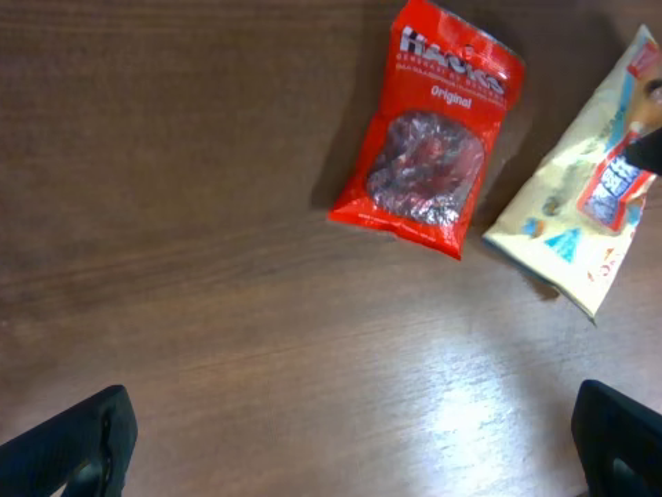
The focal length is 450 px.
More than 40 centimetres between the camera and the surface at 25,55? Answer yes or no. no
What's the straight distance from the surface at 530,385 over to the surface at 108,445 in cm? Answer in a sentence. The surface at 530,385 and the surface at 108,445 are 41.5 centimetres apart.
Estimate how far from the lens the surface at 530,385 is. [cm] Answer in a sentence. The distance from the camera to the surface at 530,385 is 41.8 centimetres.
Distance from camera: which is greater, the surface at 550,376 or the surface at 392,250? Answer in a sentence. Comparing the surface at 550,376 with the surface at 392,250, the object at greater depth is the surface at 550,376.
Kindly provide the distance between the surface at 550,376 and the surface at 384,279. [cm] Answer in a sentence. Measured point to point, the surface at 550,376 and the surface at 384,279 are 20.7 centimetres apart.
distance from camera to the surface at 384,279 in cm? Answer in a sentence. The camera sees the surface at 384,279 at a depth of 36.1 centimetres.
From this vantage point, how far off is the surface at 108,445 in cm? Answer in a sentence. From the lens, the surface at 108,445 is about 8.9 centimetres away.
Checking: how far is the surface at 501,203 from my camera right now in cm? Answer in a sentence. In this image, the depth of the surface at 501,203 is roughly 37.7 centimetres.
